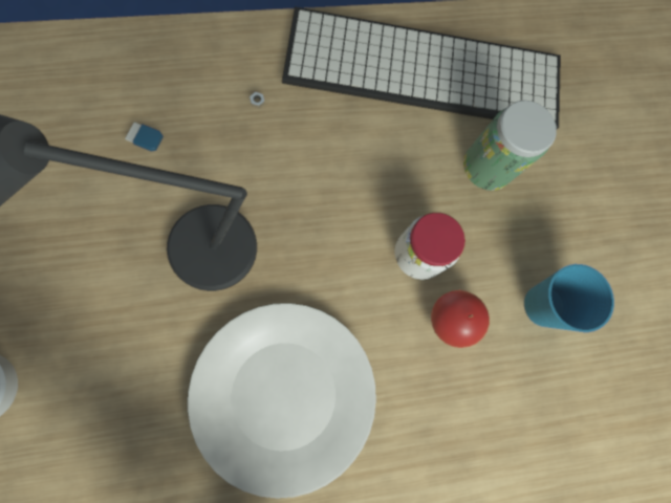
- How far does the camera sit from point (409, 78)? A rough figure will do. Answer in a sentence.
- As far as I can tell, point (409, 78) is 745 mm from the camera.
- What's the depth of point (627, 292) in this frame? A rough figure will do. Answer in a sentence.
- The distance from the camera to point (627, 292) is 720 mm.
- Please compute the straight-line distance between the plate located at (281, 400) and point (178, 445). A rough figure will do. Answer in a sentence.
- The segment joining the plate located at (281, 400) and point (178, 445) has a length of 138 mm.
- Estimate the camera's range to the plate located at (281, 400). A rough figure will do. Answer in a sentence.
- The range from the camera to the plate located at (281, 400) is 637 mm.
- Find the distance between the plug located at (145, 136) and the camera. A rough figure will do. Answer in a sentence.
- The distance from the camera to the plug located at (145, 136) is 691 mm.
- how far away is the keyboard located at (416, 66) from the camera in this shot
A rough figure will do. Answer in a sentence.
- The distance between the lens and the keyboard located at (416, 66) is 751 mm.
